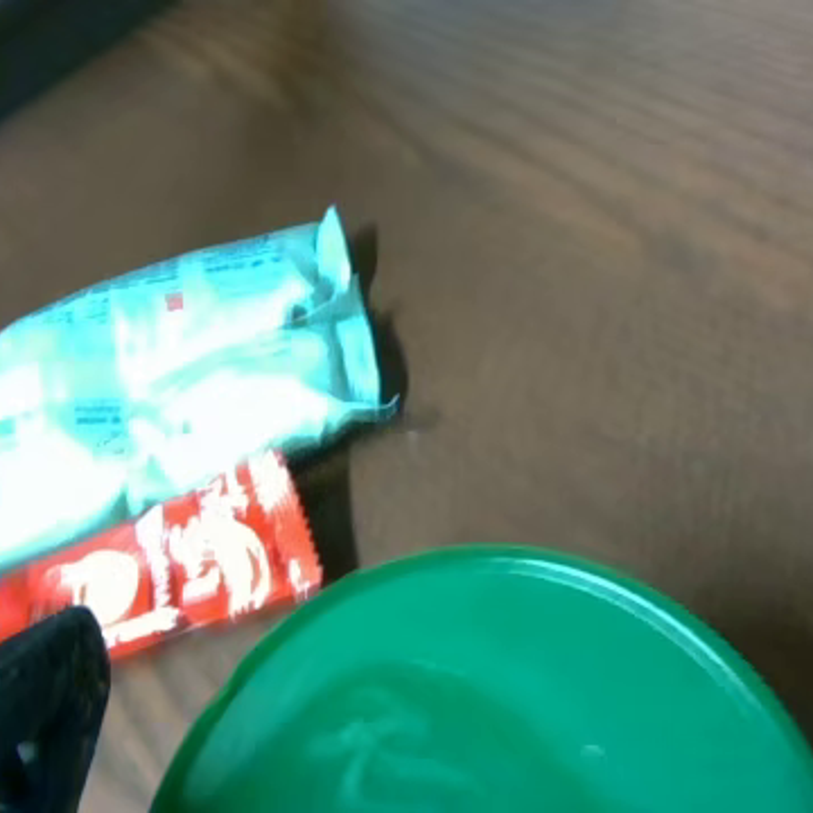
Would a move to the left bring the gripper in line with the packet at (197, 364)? Yes.
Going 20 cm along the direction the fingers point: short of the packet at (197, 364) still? No.
